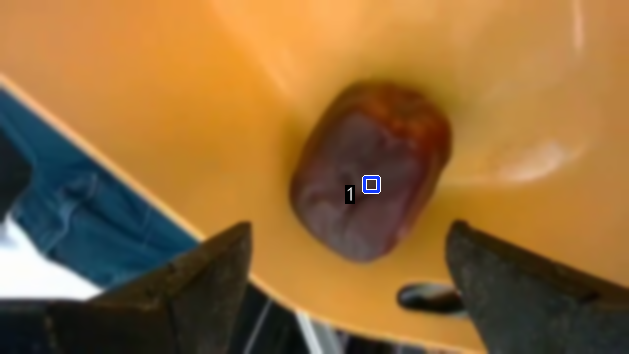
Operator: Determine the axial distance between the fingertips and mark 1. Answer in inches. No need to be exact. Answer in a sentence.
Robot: That'd be 1 inch.
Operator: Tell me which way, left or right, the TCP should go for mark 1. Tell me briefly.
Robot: Right for mark 1.
